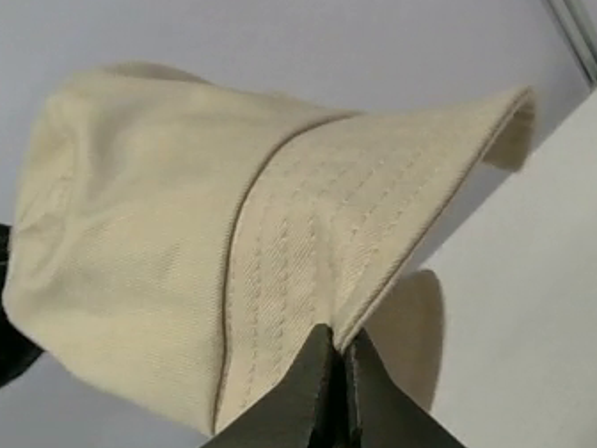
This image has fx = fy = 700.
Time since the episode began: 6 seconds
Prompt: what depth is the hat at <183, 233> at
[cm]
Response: Maybe 18.6 centimeters.

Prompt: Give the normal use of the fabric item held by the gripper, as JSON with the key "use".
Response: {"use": "worn on the head for sun protection or style"}

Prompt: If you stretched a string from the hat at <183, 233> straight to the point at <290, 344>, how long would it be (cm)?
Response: 4.5 centimeters

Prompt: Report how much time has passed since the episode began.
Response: 6 seconds have passed since the episode began.

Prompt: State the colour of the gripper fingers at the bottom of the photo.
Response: The gripper fingers are black.

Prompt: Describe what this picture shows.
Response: A beige fabric hat with a stitched brim is pinched by gripper fingers, with a plain pale surface and a grey background behind it.

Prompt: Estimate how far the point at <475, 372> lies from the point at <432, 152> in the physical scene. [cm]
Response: The distance is about 58.3 centimeters.

